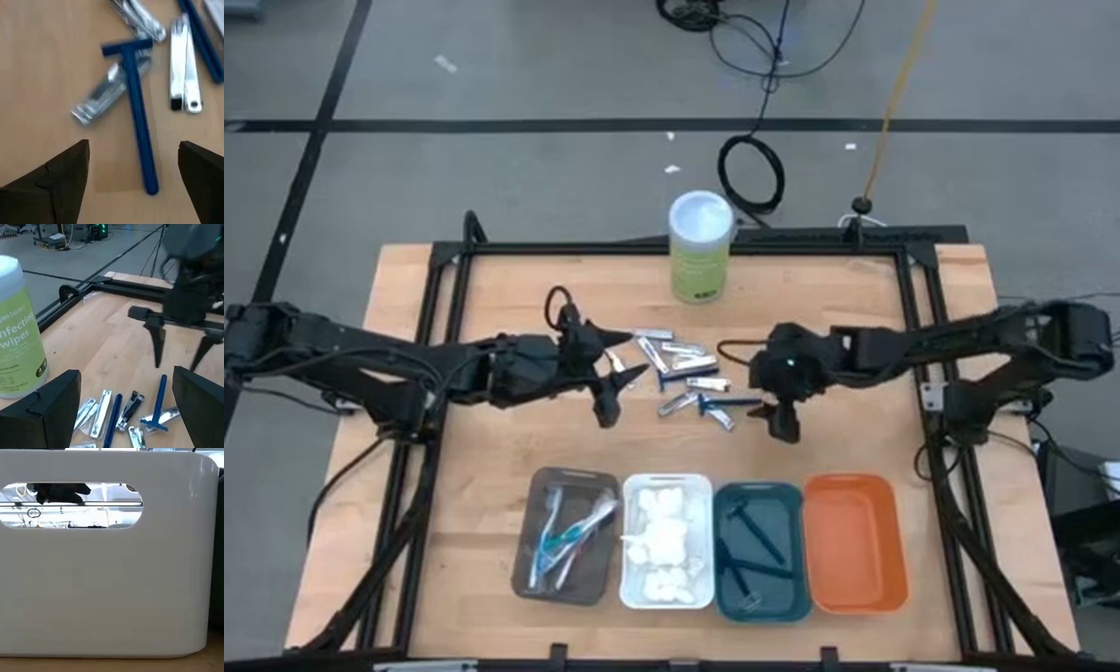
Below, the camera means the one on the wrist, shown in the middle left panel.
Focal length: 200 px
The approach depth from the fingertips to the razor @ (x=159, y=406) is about 169 mm.
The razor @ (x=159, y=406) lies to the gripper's right.
